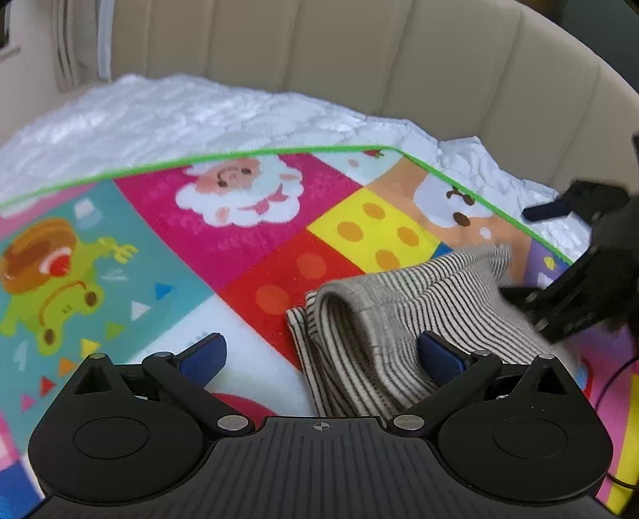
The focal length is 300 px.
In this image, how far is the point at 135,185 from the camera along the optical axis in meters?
0.255

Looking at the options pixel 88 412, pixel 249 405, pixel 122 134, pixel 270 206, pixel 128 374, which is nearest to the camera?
pixel 88 412

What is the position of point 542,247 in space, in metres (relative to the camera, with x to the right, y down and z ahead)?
(0.280, -0.020, 0.301)

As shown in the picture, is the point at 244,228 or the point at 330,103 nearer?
the point at 244,228

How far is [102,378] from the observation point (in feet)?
0.231

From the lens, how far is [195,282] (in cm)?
19.6

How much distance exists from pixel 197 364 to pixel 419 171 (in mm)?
338

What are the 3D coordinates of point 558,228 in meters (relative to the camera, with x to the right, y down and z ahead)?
(0.392, -0.056, 0.375)

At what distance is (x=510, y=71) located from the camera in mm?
359

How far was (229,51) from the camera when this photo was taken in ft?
1.554

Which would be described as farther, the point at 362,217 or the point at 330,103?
the point at 330,103

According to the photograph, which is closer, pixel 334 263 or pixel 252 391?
pixel 252 391

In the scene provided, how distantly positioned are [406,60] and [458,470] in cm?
55.1

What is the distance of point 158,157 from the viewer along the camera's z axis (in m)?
0.299

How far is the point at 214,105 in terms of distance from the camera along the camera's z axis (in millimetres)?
424

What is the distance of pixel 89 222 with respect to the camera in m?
0.211

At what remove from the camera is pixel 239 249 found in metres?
0.223

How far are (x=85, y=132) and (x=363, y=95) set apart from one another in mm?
484

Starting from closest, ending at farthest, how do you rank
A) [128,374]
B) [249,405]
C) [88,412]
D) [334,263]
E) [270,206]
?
1. [88,412]
2. [128,374]
3. [249,405]
4. [334,263]
5. [270,206]

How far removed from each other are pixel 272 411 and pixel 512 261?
11.13 inches

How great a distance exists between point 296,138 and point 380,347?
1.075 feet

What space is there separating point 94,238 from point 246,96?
395 mm

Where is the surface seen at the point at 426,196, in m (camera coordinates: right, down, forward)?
(0.123, -0.078, 0.327)
